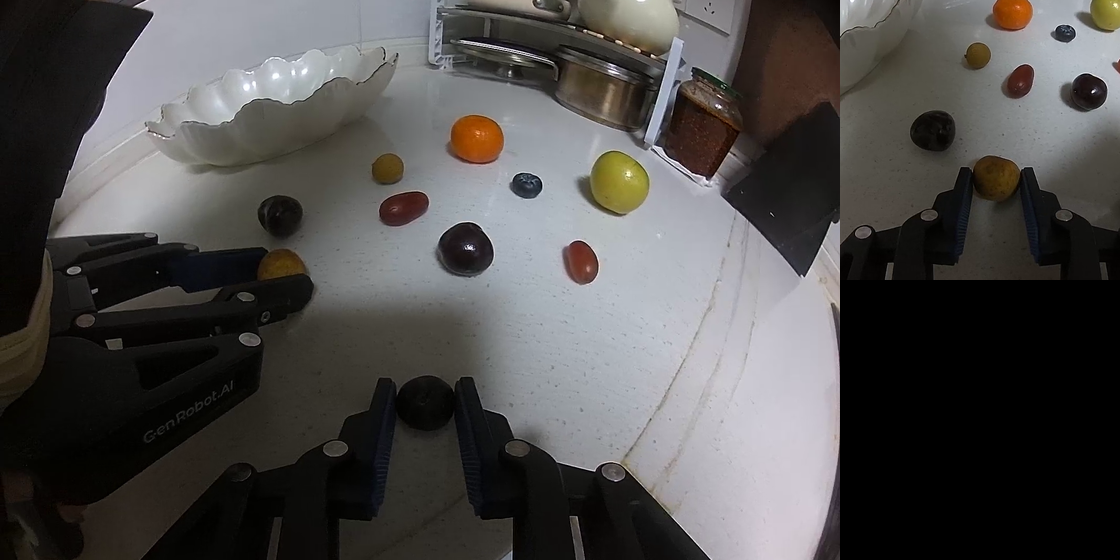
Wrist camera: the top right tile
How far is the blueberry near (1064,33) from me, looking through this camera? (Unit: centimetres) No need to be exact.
21
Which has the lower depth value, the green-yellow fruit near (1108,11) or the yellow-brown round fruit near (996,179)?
yellow-brown round fruit
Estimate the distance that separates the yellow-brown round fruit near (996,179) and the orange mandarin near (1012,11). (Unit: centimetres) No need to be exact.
18
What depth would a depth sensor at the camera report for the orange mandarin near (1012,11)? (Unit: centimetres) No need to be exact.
21
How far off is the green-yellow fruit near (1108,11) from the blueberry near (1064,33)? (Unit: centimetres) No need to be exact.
7
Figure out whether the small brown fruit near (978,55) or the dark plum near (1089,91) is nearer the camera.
dark plum
